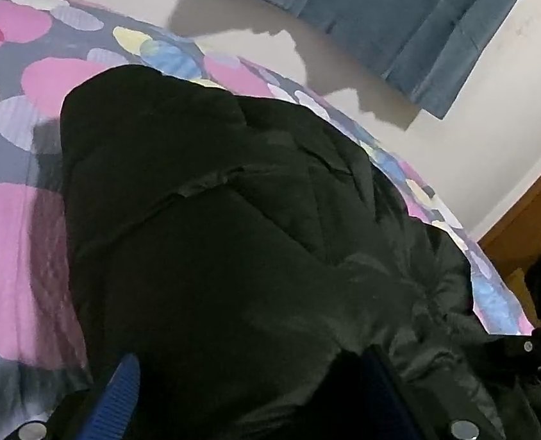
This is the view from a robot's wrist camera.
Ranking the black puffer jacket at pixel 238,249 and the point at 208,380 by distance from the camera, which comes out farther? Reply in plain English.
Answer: Farther: the black puffer jacket at pixel 238,249
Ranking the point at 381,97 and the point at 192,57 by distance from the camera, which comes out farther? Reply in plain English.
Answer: Farther: the point at 381,97
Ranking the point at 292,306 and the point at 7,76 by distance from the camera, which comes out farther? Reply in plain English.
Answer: Farther: the point at 7,76
